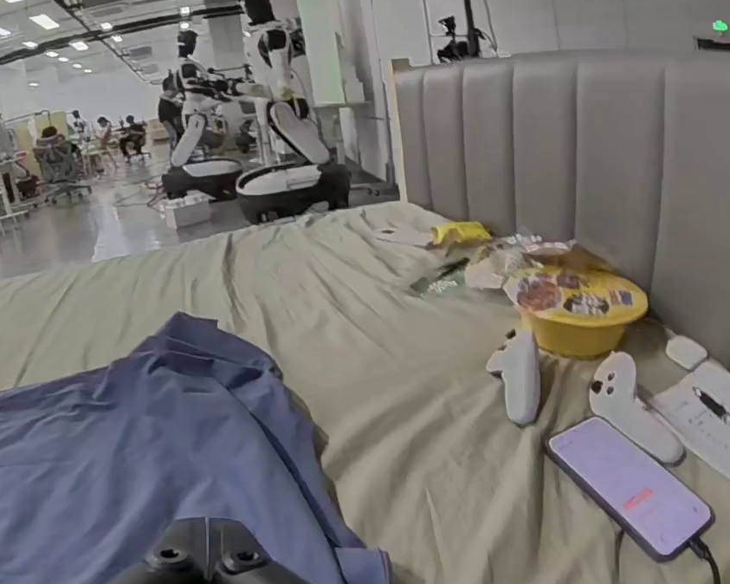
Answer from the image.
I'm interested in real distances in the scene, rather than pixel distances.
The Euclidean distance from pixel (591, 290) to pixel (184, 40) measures 4.11 metres.
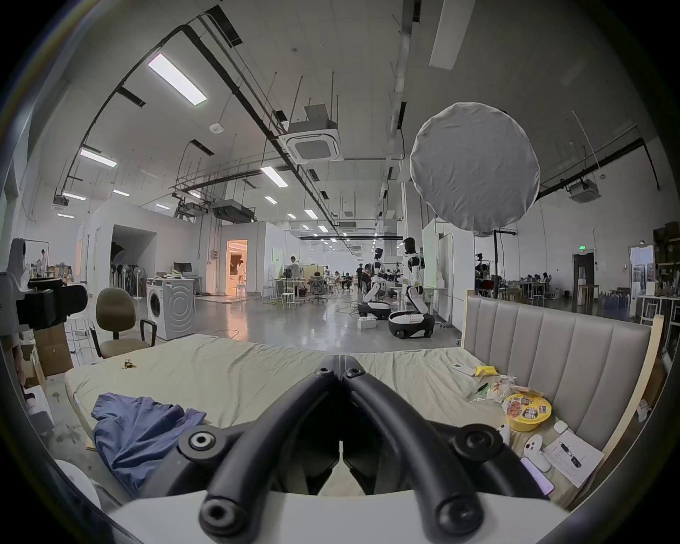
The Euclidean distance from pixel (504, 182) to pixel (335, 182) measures 7.77 metres.
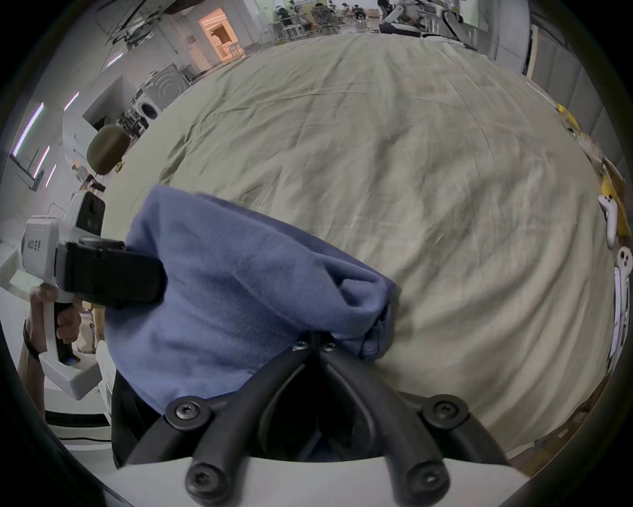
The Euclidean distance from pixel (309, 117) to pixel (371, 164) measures 0.10 metres.
